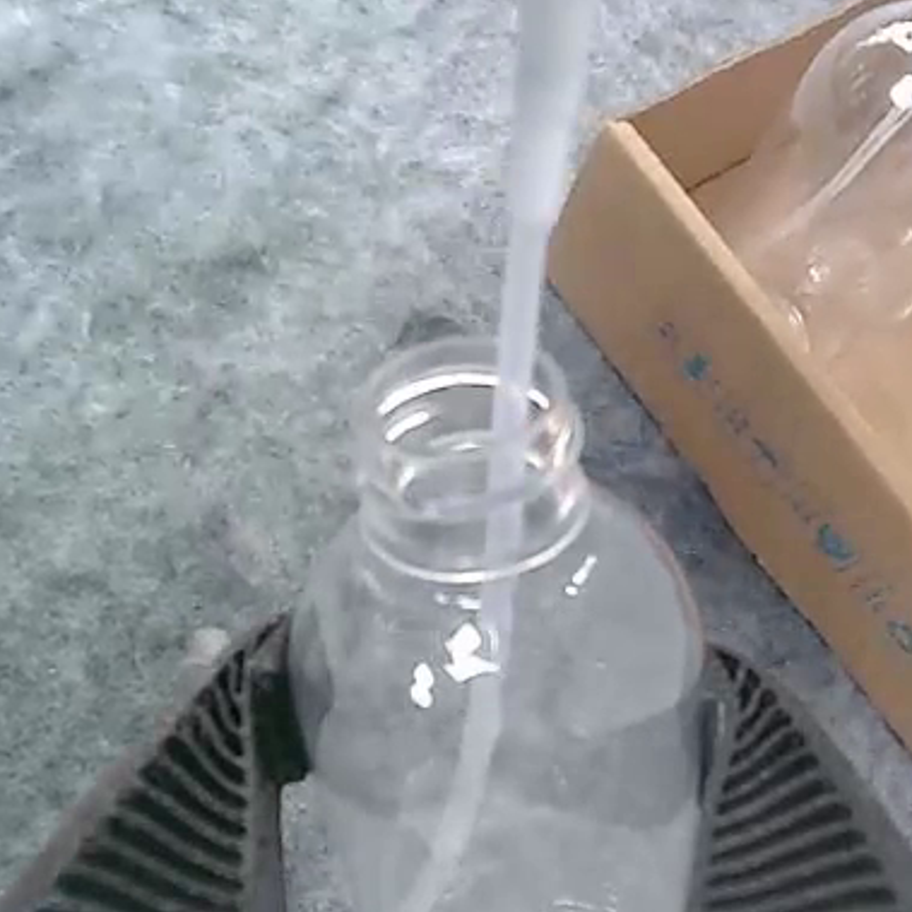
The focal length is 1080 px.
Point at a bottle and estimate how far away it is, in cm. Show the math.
Location: (511, 807)
Endpoints: (301, 696), (694, 696)
Apparent span = 694 − 301 = 393 px
Physical span ≈ 4.4 cm
Depth = focal length × physical span / apparent span = 1080 × 4.4 / 393 = 12.1 cm
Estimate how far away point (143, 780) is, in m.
0.10
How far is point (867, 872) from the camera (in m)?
0.09
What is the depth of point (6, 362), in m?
0.23
